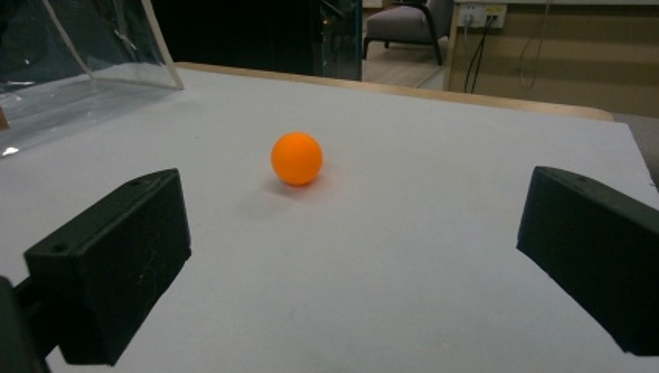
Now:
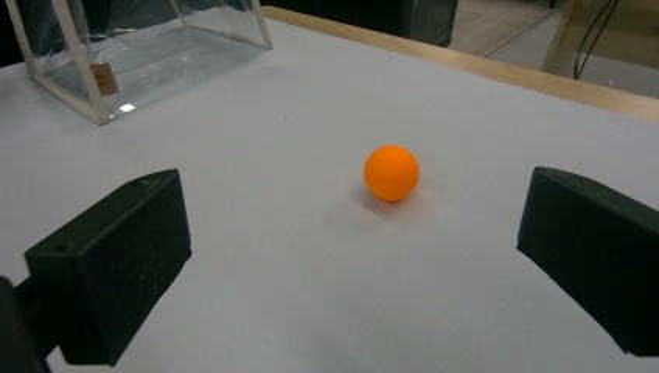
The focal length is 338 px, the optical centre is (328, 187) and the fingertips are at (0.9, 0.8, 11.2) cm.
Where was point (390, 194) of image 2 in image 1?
[297, 177]
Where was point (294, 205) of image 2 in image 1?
[206, 201]
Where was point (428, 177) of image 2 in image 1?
[334, 164]
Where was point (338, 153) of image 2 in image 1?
[249, 157]
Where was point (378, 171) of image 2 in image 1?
[283, 156]
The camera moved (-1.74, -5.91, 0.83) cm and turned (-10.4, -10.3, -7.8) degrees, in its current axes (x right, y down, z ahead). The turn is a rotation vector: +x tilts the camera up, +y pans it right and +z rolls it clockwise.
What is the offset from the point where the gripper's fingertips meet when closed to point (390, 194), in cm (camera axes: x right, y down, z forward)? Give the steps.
Match in image 1: (297, 177)
Lens distortion: small
With the camera's turn undone = (297, 177) rotated by (10.4, 10.3, 7.8) degrees = (364, 115)
Parallax in y = 115 − 194 = -79 px
Pixels from centre = 115 − 187 = -72 px
Depth = (focal length × move down − pixels from centre × move ahead) ÷ parallax = (338 × (-5.91) − (-72) × 0.83) ÷ (-79) = (-1997.58 − (-59.76)) ÷ (-79) = -1937.82 ÷ (-79) = 24.5 cm
Right of the camera = (x − centre x) × depth ÷ focal length = (390 − 328) × 24.5 ÷ 338 = 4.5 cm
Down from the camera = (y − centre y) × depth ÷ focal length = (194 − 187) × 24.5 ÷ 338 = 0.5 cm
From the fingertips = (right, down, depth) − fingertips = (4.5, 0.5, 24.5) − (0.9, 0.8, 11.2) = (3.6, -0.3, 13.3) cm
Between the fingers? no
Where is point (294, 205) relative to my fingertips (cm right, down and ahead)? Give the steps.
Match in image 1: (206, 201)
Lens distortion: small
With the camera's turn undone = (206, 201) rotated by (10.4, 10.3, 7.8) degrees = (273, 128)
Parallax in y = 128 − 205 = -77 px
Pixels from centre = 128 − 187 = -59 px
Depth = (focal length × move down − pixels from centre × move ahead) ÷ parallax = (338 × (-5.91) − (-59) × 0.83) ÷ (-77) = (-1997.58 − (-48.97)) ÷ (-77) = -1948.61 ÷ (-77) = 25.3 cm
Right of the camera = (x − centre x) × depth ÷ focal length = (294 − 328) × 25.3 ÷ 338 = -2.5 cm
Down from the camera = (y − centre y) × depth ÷ focal length = (205 − 187) × 25.3 ÷ 338 = 1.3 cm
From the fingertips = (right, down, depth) − fingertips = (-2.5, 1.3, 25.3) − (0.9, 0.8, 11.2) = (-3.4, 0.5, 14.1) cm
Between the fingers? no
